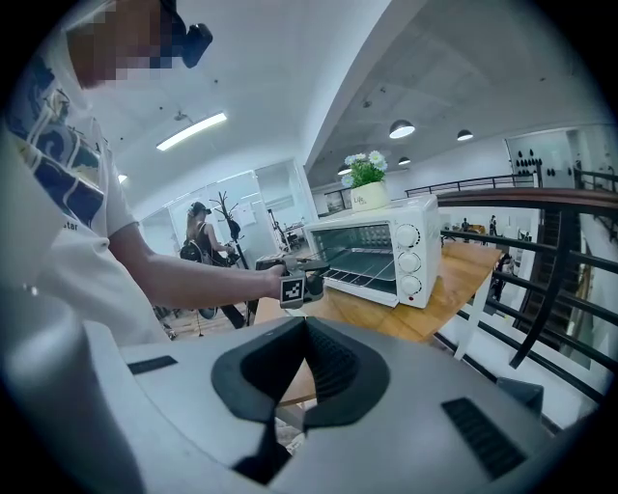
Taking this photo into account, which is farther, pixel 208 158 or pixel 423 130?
pixel 423 130

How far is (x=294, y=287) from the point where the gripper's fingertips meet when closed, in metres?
0.179

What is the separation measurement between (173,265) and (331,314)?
43.1 cm

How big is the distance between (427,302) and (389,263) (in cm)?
18.5

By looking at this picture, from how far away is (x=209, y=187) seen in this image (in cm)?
265.5

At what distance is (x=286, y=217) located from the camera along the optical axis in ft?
13.053

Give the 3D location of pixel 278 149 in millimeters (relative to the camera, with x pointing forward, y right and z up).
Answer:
(2749, -628, 2060)

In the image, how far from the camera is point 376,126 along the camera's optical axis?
9.636 ft

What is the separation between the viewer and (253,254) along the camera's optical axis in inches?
121.27

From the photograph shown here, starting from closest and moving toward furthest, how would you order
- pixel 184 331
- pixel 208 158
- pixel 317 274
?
pixel 317 274 < pixel 184 331 < pixel 208 158

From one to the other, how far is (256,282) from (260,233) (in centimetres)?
296.6

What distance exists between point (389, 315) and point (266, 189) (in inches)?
158.39

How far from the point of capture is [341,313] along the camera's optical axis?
0.425 m

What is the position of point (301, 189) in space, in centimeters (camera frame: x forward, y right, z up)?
(307.9, -13.6, 122.5)

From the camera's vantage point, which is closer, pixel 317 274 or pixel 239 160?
pixel 317 274

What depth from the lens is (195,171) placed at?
247.0 centimetres

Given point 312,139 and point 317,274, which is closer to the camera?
point 317,274

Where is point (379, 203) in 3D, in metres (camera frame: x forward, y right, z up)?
(0.400, 0.213, 0.126)

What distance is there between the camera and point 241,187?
9.298 feet

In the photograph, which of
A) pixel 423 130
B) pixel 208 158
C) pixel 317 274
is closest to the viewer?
pixel 317 274

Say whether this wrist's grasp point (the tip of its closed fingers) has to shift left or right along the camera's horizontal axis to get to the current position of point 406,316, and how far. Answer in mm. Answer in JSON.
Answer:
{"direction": "right", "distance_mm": 266}

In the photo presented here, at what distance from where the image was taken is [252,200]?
2931mm

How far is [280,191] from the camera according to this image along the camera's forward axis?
3.819 m

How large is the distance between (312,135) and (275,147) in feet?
3.615

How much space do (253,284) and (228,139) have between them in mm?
3562

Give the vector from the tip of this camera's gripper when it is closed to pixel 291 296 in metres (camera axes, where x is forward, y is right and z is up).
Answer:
(0.172, -0.027, -0.050)

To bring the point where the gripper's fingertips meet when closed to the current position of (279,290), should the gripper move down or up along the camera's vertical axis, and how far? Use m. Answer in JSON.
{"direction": "down", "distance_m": 0.038}
